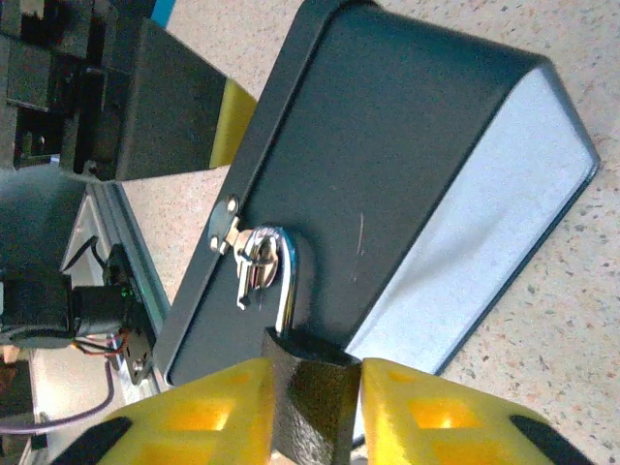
The actual distance between the padlock @ 316,387 and the dark tin @ 407,164 is close to 5.7cm.
The actual distance between the spot at 180,59 and the spot at 289,95 is close to 4.7cm.
The actual distance between the spot at 232,256 and the spot at 233,331 is close to 2.6cm.
The actual distance between the spot at 28,181 and the spot at 141,401 is close to 74.3cm.
The depth of the padlock @ 316,387 is 8.6cm.
The distance from the camera to the dark tin @ 407,164 is 9.2cm.
Measured from the camera, the spot at 180,59 is 13.5cm away.
